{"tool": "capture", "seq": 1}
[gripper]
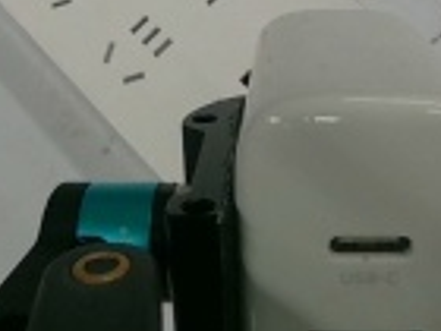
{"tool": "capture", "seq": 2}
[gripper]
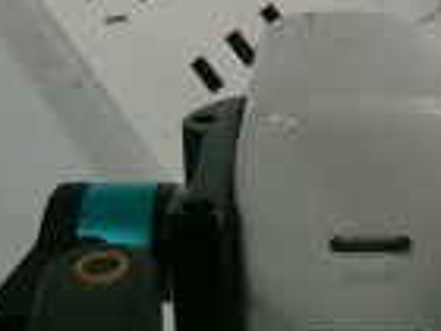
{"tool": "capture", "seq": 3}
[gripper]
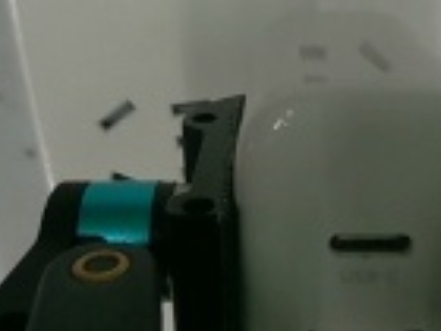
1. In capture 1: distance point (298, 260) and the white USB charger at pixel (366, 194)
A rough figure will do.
11 millimetres
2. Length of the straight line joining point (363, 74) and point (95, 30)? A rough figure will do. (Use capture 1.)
176 millimetres
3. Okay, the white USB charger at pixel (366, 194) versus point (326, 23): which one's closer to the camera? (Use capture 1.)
the white USB charger at pixel (366, 194)
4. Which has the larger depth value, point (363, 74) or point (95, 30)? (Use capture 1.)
point (95, 30)
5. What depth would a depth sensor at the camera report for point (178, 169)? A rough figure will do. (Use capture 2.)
216 millimetres
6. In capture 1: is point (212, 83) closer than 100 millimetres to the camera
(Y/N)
N
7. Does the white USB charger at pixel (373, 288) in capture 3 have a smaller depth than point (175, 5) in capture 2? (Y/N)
Y
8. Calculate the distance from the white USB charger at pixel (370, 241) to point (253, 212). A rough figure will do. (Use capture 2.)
14 millimetres
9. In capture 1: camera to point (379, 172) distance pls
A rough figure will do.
75 millimetres
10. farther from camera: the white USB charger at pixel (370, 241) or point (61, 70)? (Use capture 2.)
point (61, 70)
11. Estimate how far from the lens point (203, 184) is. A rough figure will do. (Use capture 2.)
84 millimetres
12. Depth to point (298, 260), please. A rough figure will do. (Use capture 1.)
80 millimetres
